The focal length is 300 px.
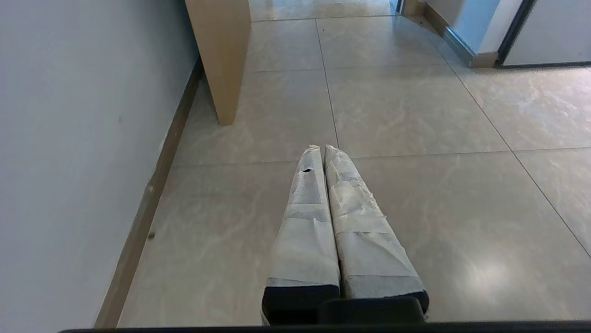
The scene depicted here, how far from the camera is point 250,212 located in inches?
36.39

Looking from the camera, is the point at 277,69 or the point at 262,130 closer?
the point at 262,130

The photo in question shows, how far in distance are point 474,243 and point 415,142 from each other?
421mm

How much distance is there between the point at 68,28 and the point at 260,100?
2.532ft

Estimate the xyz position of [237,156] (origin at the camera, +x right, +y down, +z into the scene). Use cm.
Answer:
(-21.1, -5.3, 108.9)

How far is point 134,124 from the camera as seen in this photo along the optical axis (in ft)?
2.797

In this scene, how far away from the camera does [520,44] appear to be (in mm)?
1333

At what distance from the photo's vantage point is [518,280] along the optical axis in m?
0.762

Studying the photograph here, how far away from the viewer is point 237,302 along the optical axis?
745 mm

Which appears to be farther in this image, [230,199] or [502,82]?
[502,82]

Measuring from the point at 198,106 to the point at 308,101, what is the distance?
1.560ft

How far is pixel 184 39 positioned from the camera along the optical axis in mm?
1318

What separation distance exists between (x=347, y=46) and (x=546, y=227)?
1221mm

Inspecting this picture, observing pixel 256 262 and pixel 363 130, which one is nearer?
pixel 256 262

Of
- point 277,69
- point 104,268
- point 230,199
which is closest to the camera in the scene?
point 104,268

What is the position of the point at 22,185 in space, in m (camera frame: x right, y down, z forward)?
(-0.443, 0.022, 0.487)

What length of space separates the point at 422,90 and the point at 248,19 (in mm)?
1093

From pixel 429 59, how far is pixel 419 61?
5.5 centimetres

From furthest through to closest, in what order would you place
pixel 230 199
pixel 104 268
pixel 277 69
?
1. pixel 277 69
2. pixel 230 199
3. pixel 104 268

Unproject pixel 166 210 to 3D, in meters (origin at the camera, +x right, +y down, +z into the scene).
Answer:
(-0.401, 0.122, 0.935)

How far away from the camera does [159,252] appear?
33.11 inches

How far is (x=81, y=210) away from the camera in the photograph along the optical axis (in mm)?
621

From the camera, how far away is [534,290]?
2.443 feet
